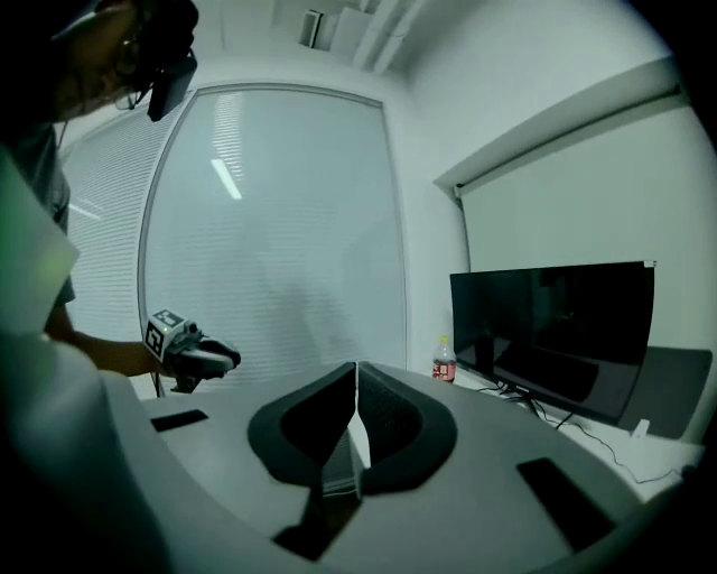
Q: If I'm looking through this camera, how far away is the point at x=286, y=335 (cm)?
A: 59
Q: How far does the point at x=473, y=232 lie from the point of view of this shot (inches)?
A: 32
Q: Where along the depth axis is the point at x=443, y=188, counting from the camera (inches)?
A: 35
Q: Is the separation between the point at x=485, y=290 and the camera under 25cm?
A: No
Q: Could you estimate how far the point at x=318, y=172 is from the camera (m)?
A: 0.65
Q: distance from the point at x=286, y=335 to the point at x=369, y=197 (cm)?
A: 69
